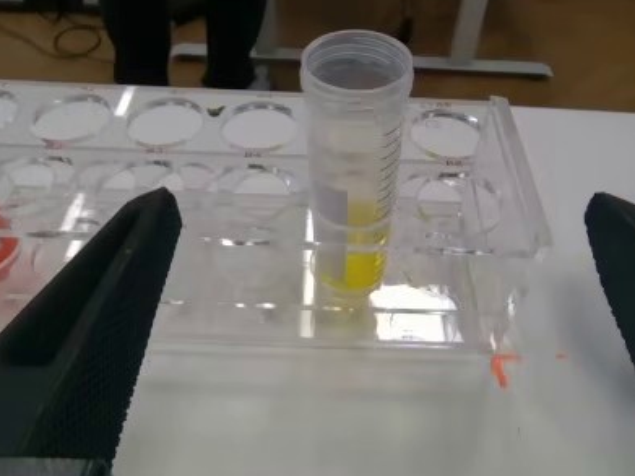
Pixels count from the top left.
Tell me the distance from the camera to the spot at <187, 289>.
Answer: That's 0.241 metres.
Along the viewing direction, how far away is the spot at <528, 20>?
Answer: Estimated at 1.866 metres.
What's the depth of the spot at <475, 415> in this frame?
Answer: That's 0.205 metres.
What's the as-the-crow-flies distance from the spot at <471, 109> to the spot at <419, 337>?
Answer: Straight line: 0.099 metres.
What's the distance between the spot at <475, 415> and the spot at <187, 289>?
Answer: 0.134 metres
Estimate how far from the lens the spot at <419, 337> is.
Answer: Roughly 0.226 metres.
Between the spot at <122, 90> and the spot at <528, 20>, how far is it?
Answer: Best guess: 1.994 metres.
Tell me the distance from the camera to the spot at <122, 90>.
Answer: Looks like 0.218 metres.
